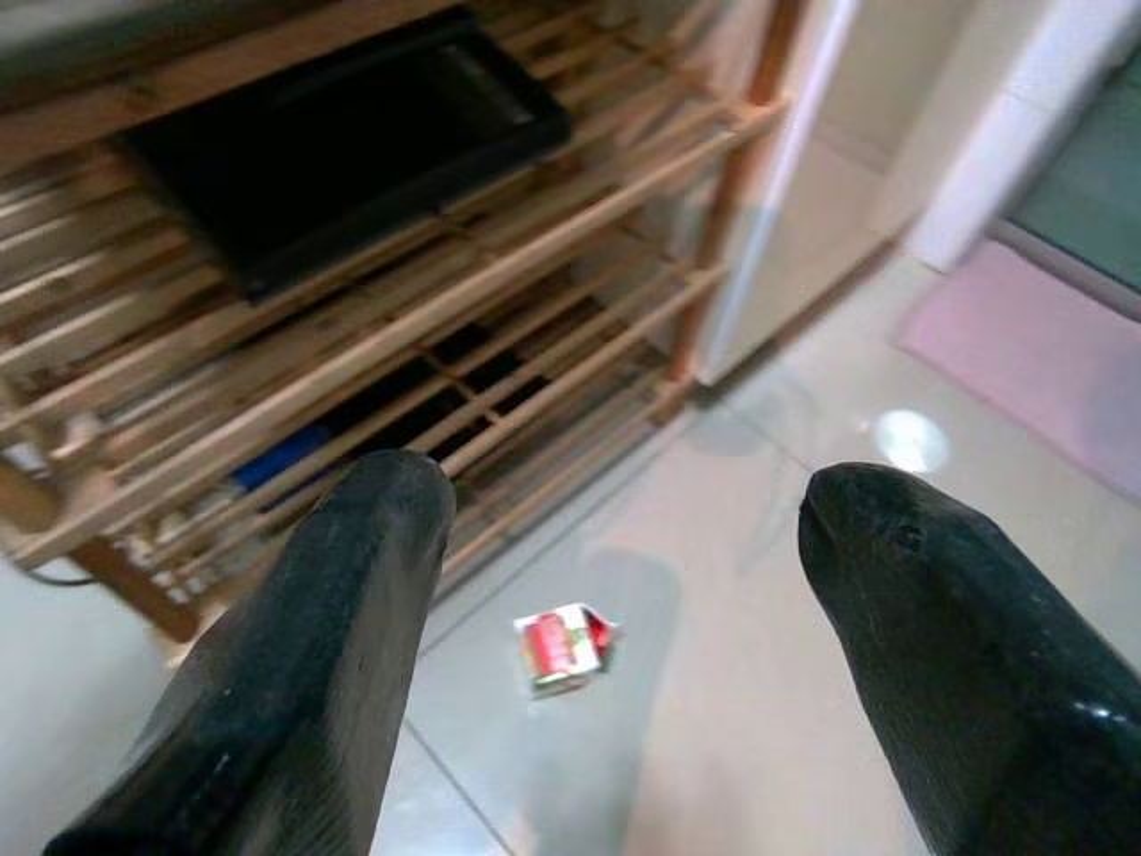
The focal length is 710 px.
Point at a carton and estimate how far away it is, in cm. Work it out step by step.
Pixel: (560, 648)
Endpoints: (526, 658), (615, 632)
Size in pixels = sqrt((615 - 526)^2 + (658 - 632)^2) = 93 px
Actual size ≈ 9.6 cm
Distance = focal length * actual size / size in pixels = 710 * 9.6 / 93 = 73.3 cm
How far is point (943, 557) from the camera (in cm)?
7.0
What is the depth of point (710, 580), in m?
0.83
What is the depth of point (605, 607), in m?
0.81
